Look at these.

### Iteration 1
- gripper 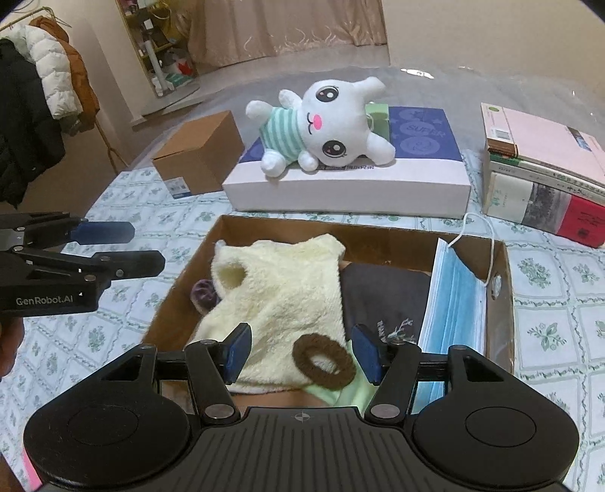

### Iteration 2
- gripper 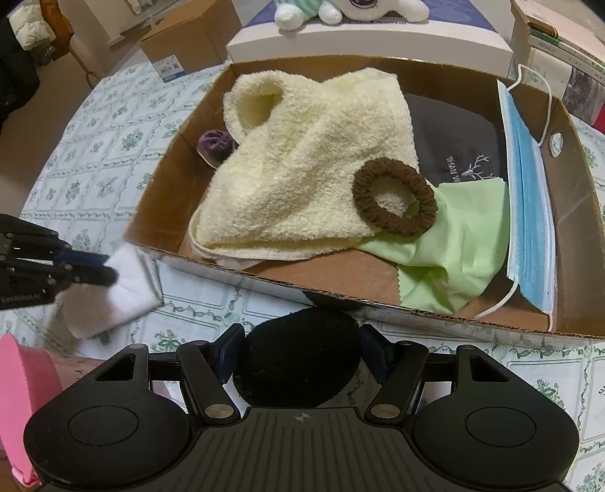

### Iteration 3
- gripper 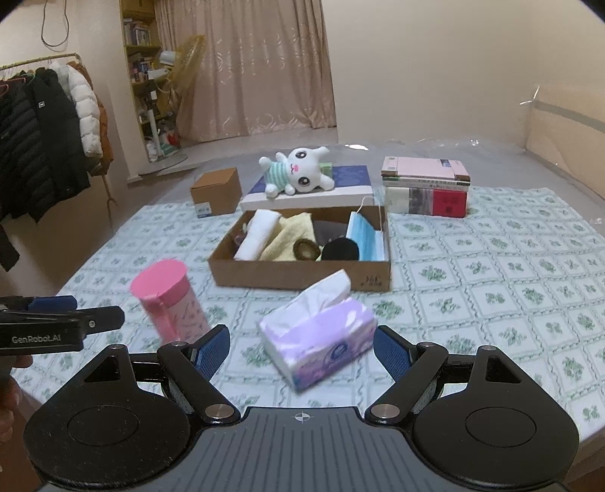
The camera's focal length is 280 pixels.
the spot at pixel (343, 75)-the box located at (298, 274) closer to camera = The box located at (298, 274).
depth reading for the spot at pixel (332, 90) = 1298 mm.
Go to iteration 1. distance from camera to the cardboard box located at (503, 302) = 206 mm.
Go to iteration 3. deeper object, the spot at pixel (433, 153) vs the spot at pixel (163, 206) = The spot at pixel (433, 153).
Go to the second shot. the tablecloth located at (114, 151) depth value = 339 mm.
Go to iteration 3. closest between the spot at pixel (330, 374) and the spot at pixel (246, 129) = The spot at pixel (330, 374).
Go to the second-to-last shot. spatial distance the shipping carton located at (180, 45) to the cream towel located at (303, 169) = 382 mm.
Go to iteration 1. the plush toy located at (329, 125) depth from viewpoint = 318 mm.
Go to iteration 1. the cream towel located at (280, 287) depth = 235 mm.
